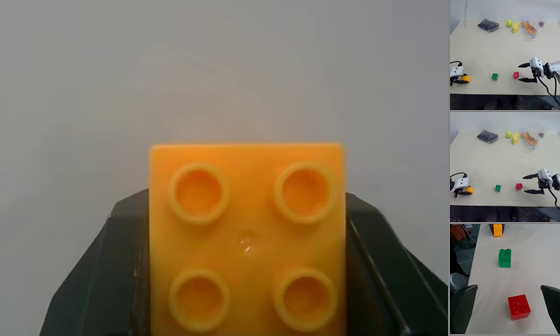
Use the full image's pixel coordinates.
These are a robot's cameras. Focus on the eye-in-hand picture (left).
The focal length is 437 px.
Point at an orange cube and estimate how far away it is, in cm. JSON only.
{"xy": [248, 239], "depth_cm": 7.4}
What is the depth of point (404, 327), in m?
0.058
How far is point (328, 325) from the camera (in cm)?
7.2
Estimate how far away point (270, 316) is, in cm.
7.3
